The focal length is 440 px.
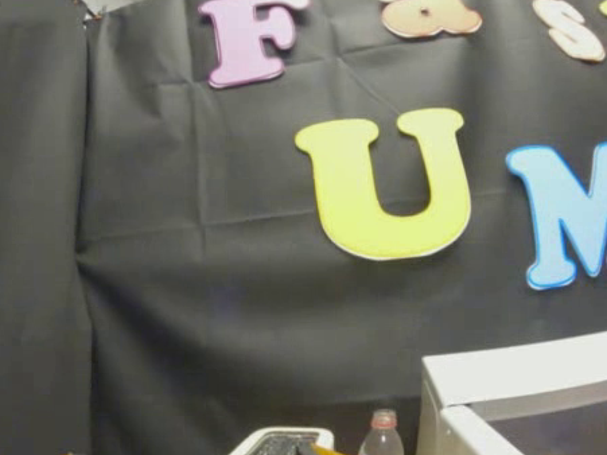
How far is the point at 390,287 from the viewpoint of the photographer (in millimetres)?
784

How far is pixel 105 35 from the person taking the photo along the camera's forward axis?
103.8 centimetres

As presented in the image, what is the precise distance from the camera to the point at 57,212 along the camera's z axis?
76.2 cm

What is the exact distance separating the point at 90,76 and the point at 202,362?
0.868 metres

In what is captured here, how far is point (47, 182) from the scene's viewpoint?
75.2cm

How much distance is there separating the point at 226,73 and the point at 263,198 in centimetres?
39.3

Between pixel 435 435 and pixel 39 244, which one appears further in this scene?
pixel 39 244

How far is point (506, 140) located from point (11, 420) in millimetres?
1123

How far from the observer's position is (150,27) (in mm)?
1053

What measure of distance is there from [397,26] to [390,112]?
0.295 metres

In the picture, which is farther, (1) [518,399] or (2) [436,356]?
(2) [436,356]

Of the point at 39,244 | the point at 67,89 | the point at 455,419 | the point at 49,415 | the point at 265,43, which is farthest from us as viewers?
the point at 265,43

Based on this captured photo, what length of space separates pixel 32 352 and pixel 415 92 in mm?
968

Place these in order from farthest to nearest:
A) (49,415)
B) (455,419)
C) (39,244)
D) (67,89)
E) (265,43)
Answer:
1. (265,43)
2. (67,89)
3. (39,244)
4. (49,415)
5. (455,419)

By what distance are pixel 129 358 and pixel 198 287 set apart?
0.726 feet

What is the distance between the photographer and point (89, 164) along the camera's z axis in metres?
0.875

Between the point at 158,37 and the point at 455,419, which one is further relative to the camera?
the point at 158,37

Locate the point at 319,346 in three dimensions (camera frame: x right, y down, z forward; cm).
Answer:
(3.6, 24.2, 75.8)

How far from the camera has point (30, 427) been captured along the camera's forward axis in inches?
21.67

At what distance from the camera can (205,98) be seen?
942 mm

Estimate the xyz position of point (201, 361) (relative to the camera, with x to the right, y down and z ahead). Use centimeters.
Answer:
(-18.6, 28.8, 76.0)

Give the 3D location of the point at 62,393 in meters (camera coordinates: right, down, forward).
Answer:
(-0.431, 0.353, 0.647)

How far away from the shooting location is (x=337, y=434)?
2.349ft
